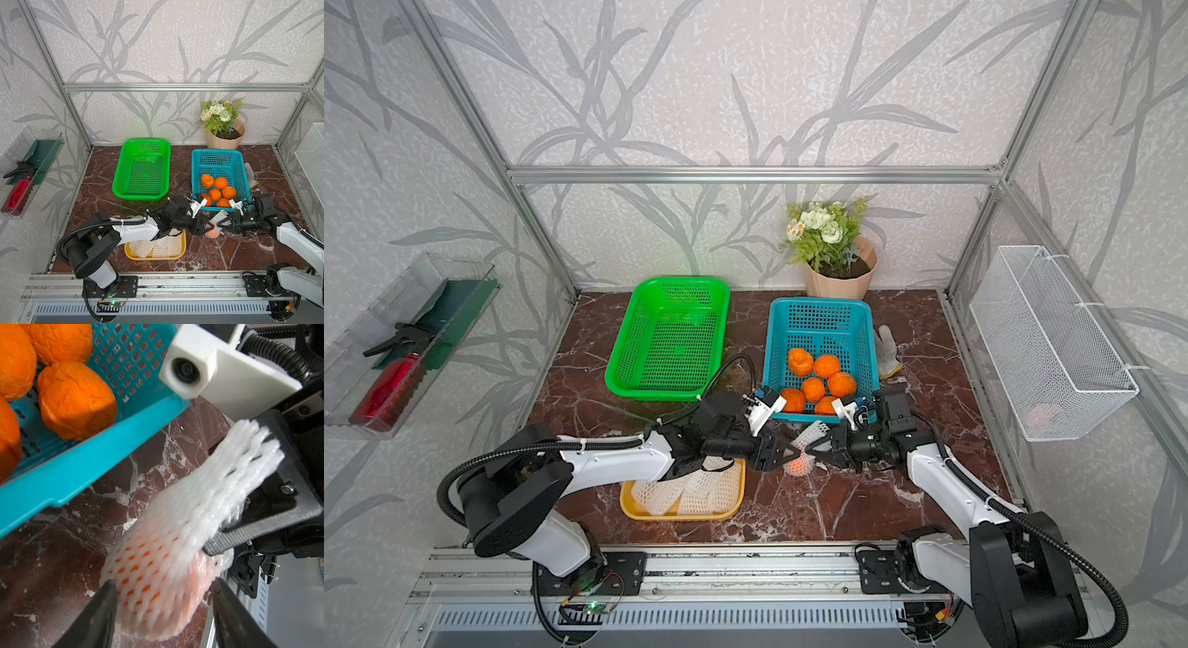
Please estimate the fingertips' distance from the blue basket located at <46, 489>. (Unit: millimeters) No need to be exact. 72 mm
